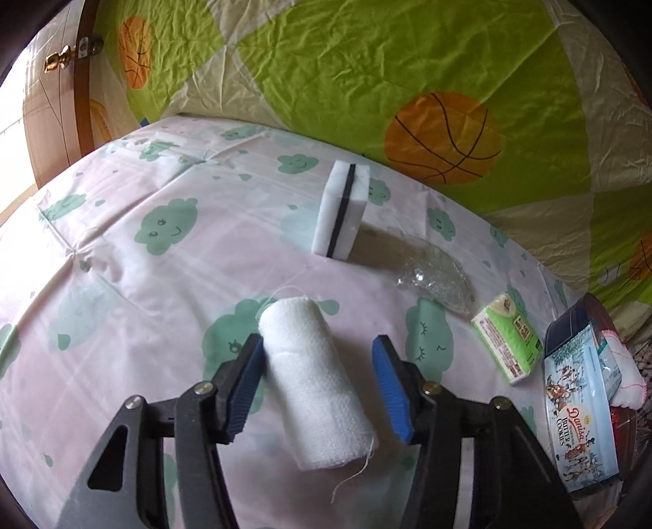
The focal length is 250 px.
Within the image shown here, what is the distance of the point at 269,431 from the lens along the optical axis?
99mm

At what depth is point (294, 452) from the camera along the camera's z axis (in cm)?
8.3

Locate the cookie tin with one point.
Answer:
(578, 411)

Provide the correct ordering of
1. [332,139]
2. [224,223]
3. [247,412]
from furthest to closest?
[332,139]
[224,223]
[247,412]

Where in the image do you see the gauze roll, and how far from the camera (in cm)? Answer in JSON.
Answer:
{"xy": [316, 378], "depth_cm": 9.4}

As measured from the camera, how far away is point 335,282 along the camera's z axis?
16.7 centimetres

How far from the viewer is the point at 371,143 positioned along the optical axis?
0.290 m

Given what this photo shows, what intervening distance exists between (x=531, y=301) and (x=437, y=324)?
0.633ft

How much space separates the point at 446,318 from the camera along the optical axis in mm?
173

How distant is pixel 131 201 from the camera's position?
17.0 cm

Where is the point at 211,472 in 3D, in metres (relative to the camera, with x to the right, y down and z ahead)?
(-0.026, 0.047, 0.043)

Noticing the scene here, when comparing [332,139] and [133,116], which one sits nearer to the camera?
[332,139]

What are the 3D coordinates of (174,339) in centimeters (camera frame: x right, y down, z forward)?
(-7.7, 3.3, 11.4)

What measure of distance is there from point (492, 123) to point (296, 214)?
26.3cm

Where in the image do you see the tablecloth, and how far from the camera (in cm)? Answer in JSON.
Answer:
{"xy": [135, 293], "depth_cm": 12.2}

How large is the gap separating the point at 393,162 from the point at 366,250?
0.606 ft

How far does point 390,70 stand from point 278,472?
1.181 feet

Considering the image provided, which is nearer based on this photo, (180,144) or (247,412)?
(247,412)

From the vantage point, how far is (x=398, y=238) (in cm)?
21.9

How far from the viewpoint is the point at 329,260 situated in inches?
7.08
